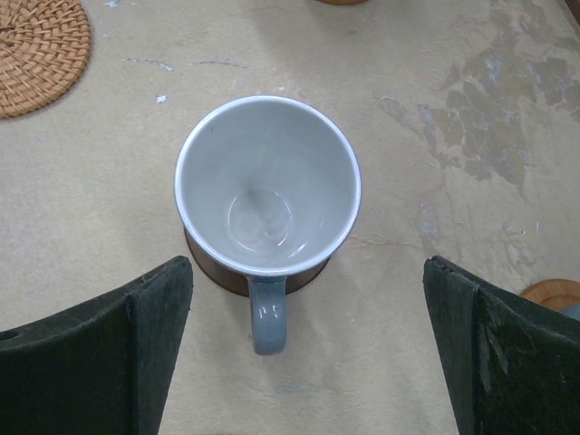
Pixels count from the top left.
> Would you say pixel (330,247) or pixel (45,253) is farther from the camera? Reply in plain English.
Seen from the camera, of pixel (330,247) and pixel (45,253) the further one is pixel (45,253).
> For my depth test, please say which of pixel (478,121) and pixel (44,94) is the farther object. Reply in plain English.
Depth comparison of pixel (478,121) and pixel (44,94): the farther is pixel (478,121).
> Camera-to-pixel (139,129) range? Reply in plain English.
The estimated depth of pixel (139,129) from the camera is 240 mm.
